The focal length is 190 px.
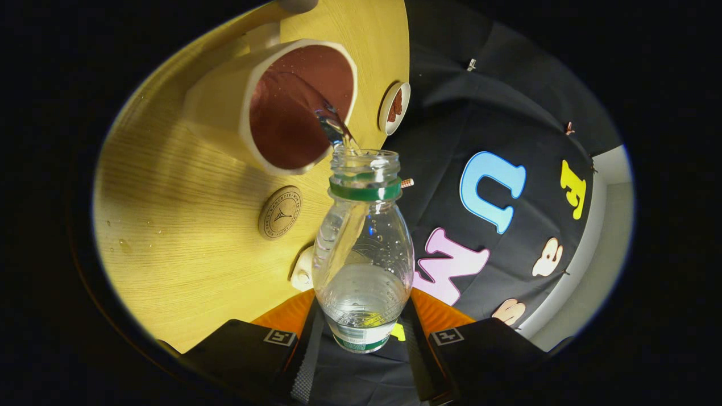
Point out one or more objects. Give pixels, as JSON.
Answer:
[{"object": "cup", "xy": [263, 107]}]

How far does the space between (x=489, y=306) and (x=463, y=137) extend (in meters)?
0.855

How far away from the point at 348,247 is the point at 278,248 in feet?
0.773

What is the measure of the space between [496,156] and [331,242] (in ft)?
2.641

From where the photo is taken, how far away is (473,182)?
61.4 cm

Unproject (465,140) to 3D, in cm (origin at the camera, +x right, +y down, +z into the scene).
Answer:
(41.8, -29.8, 63.1)

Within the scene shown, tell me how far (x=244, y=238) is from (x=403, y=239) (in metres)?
0.196

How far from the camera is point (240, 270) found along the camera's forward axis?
0.649 ft

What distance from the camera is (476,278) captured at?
58.4 cm

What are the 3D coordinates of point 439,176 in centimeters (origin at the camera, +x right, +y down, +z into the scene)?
(28.7, -11.4, 63.9)

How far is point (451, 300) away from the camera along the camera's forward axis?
0.594 meters

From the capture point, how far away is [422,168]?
652 mm

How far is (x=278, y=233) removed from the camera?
0.838 ft

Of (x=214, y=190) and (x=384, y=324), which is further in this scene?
(x=214, y=190)

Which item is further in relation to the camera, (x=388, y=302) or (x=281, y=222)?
(x=281, y=222)

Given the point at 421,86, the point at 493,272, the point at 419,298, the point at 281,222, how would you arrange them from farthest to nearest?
the point at 421,86 > the point at 493,272 > the point at 281,222 > the point at 419,298

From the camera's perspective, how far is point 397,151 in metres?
0.675

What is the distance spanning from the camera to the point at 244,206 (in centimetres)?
17.9
